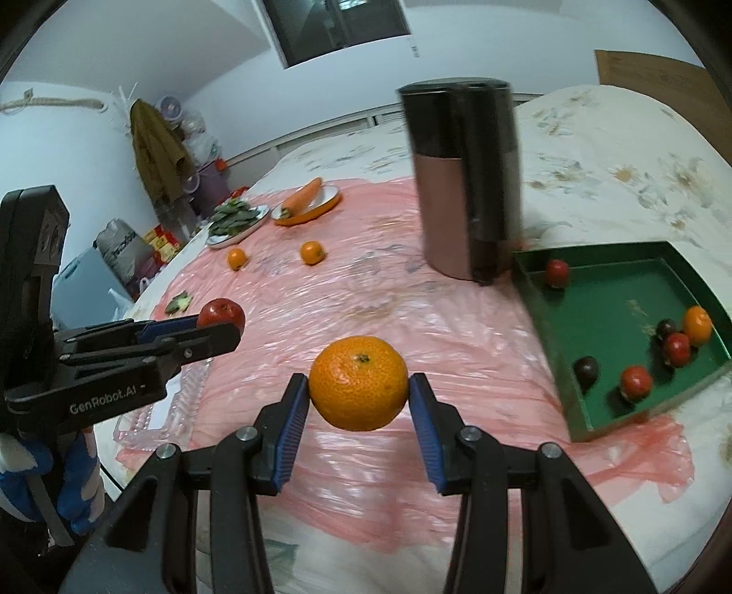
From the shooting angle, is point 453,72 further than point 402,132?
Yes

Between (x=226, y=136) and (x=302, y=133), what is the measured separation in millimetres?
672

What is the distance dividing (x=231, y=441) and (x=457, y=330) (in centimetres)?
23.4

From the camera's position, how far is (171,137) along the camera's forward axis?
1.310m

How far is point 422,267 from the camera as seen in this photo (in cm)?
36.3

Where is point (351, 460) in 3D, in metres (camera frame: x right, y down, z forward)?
(-0.005, 0.114, 0.187)

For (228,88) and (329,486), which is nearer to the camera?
(329,486)

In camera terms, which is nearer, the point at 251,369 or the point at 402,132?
the point at 251,369

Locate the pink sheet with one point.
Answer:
[366,329]

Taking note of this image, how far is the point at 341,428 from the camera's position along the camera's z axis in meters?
0.113

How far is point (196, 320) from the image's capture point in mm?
168

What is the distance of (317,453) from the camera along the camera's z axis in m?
0.197

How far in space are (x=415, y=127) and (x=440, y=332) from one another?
21.4cm

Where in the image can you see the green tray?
(539, 292)

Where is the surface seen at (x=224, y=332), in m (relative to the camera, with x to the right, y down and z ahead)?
(-0.077, 0.015, 0.149)

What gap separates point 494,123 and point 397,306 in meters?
0.210

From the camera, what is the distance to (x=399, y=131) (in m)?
1.070

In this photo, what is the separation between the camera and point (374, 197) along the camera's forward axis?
0.549 metres

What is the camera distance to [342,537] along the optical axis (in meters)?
0.144
